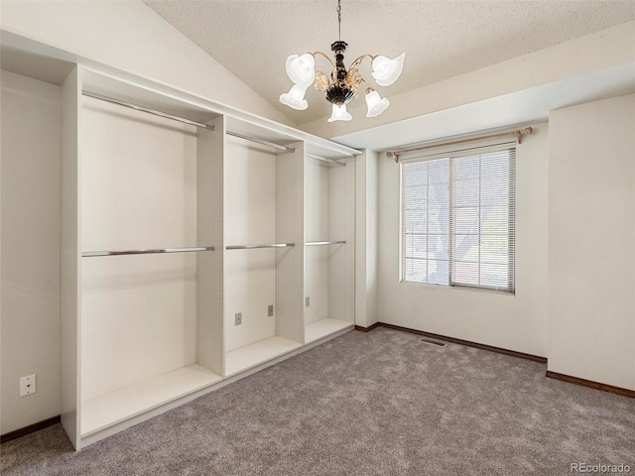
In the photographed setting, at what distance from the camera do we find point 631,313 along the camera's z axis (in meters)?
2.50

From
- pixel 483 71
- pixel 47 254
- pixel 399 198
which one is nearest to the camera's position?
pixel 47 254

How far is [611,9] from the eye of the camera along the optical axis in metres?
2.00

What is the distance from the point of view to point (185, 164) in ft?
9.05

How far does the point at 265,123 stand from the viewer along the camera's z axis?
2.85m

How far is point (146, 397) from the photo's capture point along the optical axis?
227 centimetres

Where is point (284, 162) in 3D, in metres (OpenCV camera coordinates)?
(-0.35, -0.80, 3.49)

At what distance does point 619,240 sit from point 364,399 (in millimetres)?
2291

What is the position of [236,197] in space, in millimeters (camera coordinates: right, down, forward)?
(-786, -391, 3203)

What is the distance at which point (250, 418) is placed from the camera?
2.18 metres

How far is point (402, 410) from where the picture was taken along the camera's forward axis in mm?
2285

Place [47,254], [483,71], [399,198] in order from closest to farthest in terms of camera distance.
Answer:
[47,254] → [483,71] → [399,198]

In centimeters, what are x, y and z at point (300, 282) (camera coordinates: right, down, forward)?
(-17, 44, 332)

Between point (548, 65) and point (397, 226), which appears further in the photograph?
point (397, 226)

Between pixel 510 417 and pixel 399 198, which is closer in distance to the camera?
pixel 510 417

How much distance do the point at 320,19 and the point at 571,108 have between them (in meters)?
2.15

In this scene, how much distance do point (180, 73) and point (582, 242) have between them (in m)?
3.55

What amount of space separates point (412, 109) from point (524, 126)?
3.90 ft

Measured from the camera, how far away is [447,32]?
239 centimetres

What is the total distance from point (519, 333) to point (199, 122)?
11.7ft

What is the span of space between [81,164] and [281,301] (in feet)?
7.09

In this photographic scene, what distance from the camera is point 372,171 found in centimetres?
411

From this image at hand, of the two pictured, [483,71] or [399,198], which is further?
[399,198]
